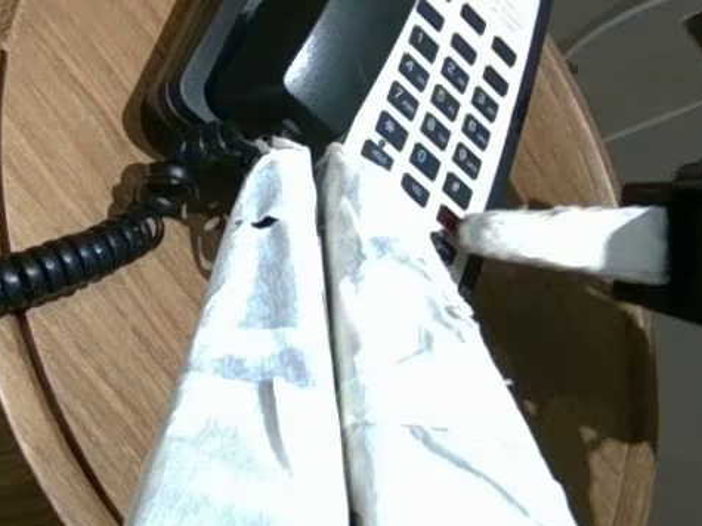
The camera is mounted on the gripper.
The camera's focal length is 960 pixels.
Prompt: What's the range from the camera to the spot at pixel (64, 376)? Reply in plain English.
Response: It's 11.2 inches away.

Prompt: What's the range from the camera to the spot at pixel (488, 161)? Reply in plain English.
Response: It's 16.5 inches away.

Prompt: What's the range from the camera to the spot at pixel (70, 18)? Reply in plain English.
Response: It's 12.7 inches away.

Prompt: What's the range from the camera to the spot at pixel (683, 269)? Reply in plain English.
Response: It's 14.0 inches away.

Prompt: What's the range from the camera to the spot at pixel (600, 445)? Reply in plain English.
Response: It's 19.6 inches away.

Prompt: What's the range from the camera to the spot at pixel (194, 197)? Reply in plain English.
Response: It's 12.7 inches away.

